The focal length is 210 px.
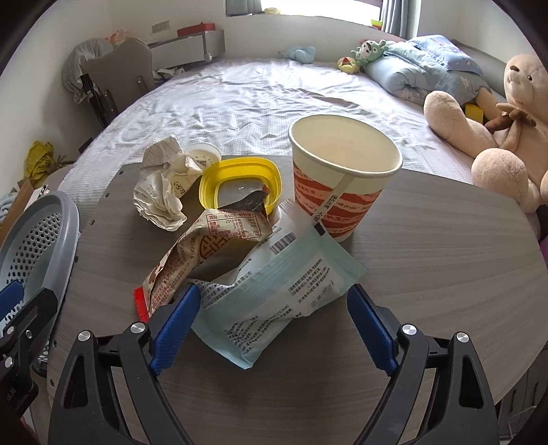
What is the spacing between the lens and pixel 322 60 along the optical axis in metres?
1.135

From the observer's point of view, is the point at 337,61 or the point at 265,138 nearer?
the point at 265,138

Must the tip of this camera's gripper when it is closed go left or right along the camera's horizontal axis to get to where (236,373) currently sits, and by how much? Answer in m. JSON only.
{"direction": "left", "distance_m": 0.024}

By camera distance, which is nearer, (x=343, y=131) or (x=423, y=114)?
(x=343, y=131)

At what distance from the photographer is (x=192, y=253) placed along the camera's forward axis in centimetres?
11.3

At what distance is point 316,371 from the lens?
10.8cm

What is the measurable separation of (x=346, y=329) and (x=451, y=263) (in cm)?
13.2

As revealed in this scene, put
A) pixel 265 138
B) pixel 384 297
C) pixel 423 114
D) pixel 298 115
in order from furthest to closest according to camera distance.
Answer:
pixel 423 114, pixel 298 115, pixel 265 138, pixel 384 297

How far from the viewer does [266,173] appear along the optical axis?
0.200 metres

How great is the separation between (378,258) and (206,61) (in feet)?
4.460

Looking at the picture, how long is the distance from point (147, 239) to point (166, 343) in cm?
12.4

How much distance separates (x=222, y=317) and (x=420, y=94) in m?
1.247

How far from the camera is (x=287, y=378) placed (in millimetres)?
106

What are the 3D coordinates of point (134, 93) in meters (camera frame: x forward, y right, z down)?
(0.840, -0.829, -0.803)

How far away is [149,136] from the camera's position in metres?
0.459

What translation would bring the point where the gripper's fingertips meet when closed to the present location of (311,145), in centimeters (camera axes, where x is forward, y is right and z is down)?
(0.5, 2.4, -9.4)

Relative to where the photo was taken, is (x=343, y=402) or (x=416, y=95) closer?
(x=343, y=402)

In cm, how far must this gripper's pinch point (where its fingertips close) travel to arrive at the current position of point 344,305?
5.0

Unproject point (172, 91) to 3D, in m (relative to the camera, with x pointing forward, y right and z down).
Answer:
(0.707, -0.451, -0.613)

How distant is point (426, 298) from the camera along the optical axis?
13.2 centimetres

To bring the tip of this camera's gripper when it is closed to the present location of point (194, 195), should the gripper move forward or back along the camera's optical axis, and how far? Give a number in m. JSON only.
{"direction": "forward", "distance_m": 0.063}

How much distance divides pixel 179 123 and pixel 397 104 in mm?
871

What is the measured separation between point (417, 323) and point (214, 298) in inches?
5.78

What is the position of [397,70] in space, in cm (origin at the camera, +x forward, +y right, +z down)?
(68.8, 61.5, -79.7)

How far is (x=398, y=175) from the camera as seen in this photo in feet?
0.716

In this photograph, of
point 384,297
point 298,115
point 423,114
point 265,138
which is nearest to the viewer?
point 384,297

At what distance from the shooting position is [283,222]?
0.130m
